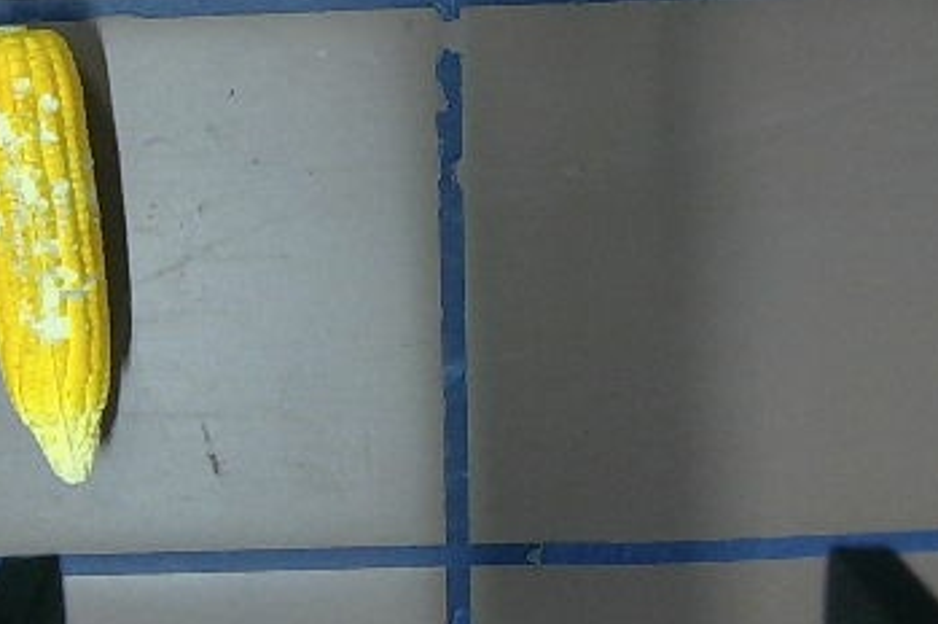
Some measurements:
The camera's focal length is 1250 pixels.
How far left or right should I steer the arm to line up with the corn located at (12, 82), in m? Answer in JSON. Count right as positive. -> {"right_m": -0.133}
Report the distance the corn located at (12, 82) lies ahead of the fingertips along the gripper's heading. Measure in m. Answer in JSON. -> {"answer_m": 0.297}
